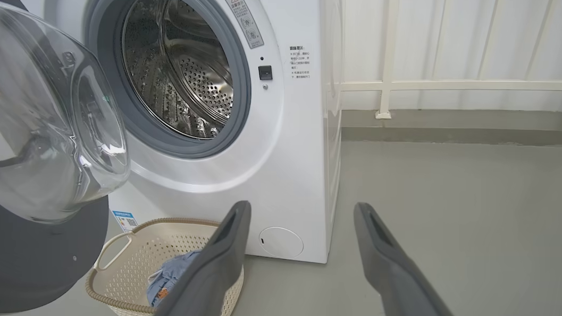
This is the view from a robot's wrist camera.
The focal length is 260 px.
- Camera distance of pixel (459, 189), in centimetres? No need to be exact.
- About 81 centimetres
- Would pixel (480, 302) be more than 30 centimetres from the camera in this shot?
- Yes
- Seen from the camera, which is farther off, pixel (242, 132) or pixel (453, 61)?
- Pixel (453, 61)
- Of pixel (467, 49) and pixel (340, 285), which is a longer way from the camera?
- Pixel (467, 49)
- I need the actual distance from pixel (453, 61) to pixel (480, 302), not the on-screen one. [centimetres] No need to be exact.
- About 93 centimetres
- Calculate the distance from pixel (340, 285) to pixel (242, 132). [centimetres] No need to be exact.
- About 39 centimetres
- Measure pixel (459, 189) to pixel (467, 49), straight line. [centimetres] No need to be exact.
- About 59 centimetres
